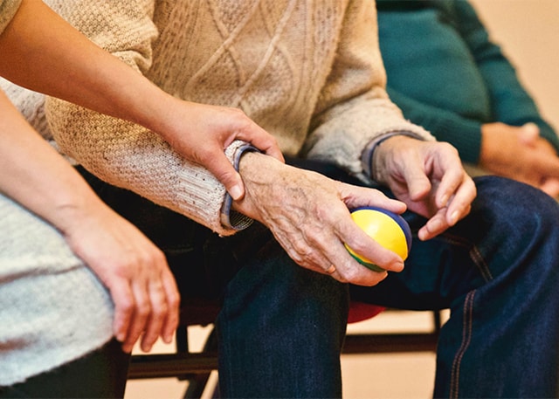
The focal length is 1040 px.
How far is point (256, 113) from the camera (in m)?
1.164
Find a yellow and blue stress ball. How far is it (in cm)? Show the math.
Location: (383, 232)
Edges: (353, 209), (408, 252)
Span in pixels = √((408 − 353)² + (252 − 209)²) = 70 px
Physical span ≈ 6.3 cm
Depth = focal length × physical span / span in pixels = 1040 × 6.3 / 70 = 93.6 cm
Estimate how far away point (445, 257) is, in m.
1.113
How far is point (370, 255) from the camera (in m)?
0.910
